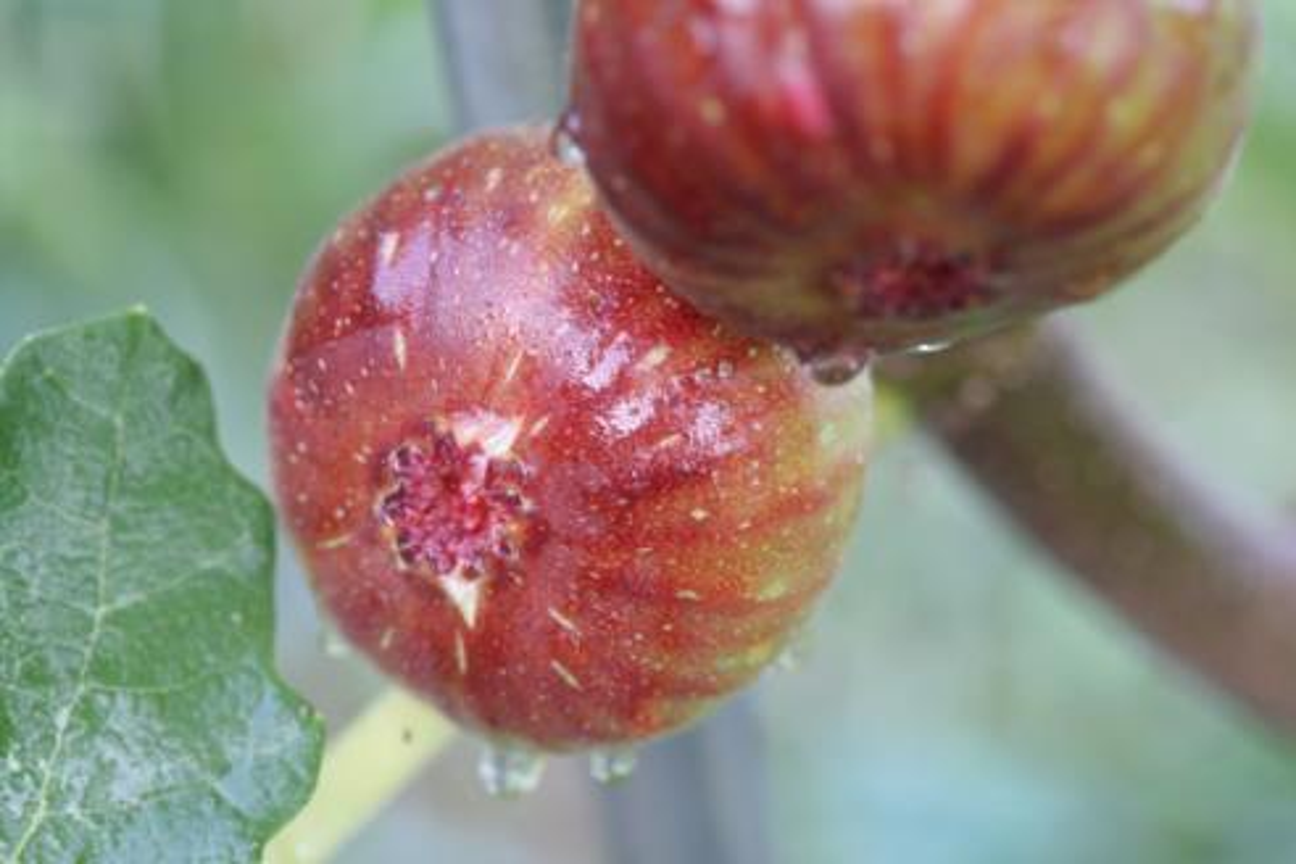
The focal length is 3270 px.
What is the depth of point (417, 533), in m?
0.258
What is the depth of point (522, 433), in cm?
25.0
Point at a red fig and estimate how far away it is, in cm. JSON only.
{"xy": [549, 459], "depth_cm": 25.0}
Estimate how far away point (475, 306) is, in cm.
25.2
